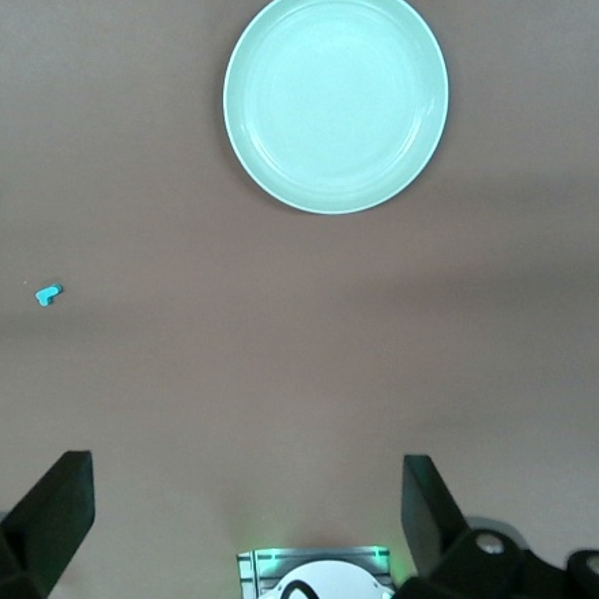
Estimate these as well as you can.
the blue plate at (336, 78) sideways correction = Right 0.058 meters
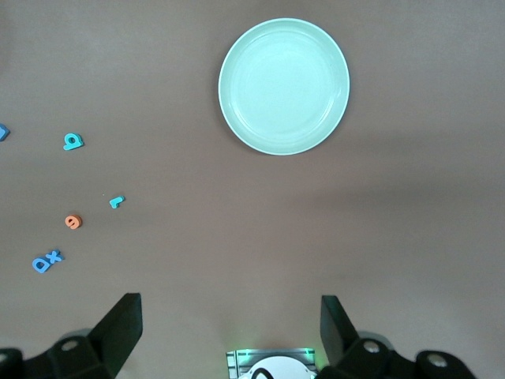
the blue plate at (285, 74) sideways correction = Right 0.062 meters
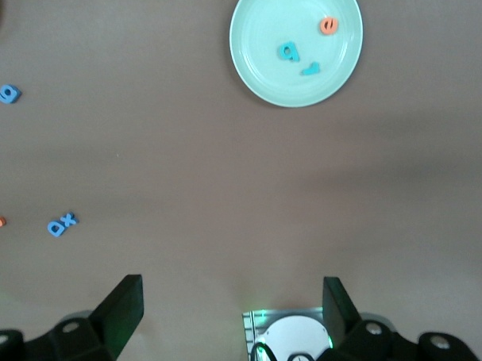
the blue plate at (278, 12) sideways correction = Right 0.047 meters
